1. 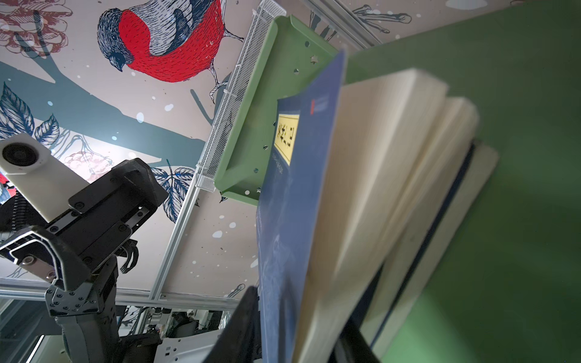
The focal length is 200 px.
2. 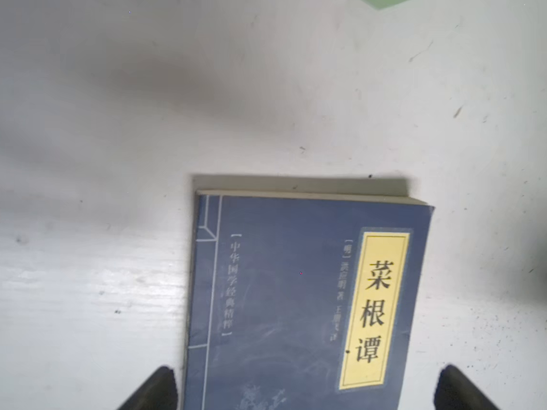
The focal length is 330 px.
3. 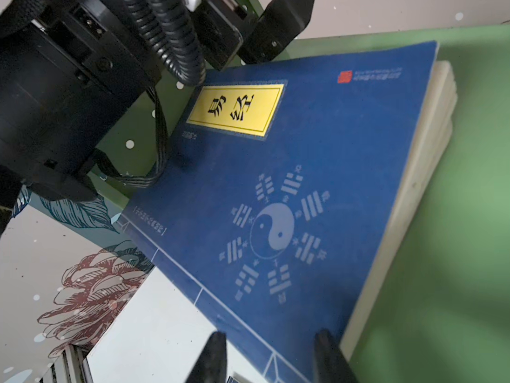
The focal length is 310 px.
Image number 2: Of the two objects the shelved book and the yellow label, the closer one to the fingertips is the shelved book.
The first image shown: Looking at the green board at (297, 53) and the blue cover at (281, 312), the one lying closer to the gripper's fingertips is the blue cover.
